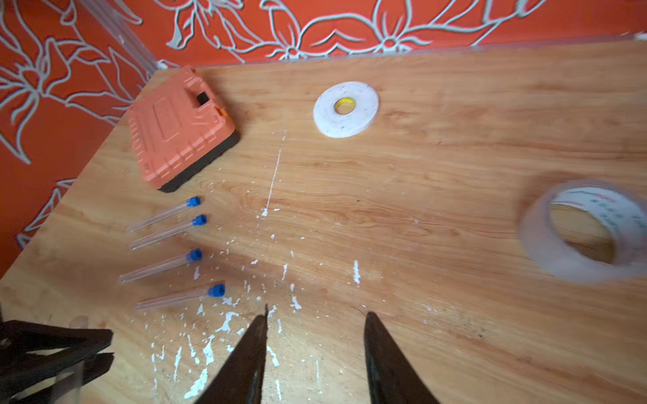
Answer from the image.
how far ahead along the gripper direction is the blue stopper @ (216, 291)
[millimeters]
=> 175 mm.
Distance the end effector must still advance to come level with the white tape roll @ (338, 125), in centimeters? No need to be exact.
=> 37 cm.
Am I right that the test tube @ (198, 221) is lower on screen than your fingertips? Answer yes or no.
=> No.
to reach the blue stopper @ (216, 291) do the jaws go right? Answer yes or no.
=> No.
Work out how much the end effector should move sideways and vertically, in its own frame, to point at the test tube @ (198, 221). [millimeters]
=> Left 211 mm and down 127 mm.
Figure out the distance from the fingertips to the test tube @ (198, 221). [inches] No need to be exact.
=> 15 in.
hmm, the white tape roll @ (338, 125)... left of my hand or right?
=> Right.
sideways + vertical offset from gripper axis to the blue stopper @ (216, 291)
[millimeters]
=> Left 148 mm and down 175 mm.
